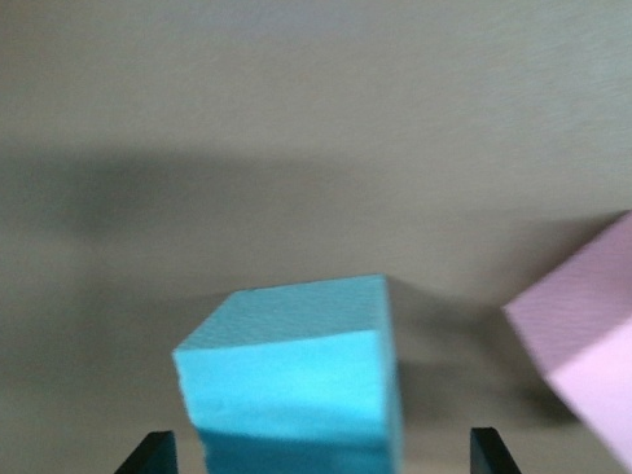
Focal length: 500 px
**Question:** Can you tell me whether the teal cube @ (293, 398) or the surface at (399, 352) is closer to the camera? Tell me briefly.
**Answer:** Looks like the teal cube @ (293, 398).

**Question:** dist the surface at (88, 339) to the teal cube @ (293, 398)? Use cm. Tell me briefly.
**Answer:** Estimated: 12.2cm.

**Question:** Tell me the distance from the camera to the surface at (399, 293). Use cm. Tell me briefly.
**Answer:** Looks like 18.9cm.

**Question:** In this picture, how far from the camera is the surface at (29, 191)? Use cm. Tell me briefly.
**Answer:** Maybe 20.5cm.

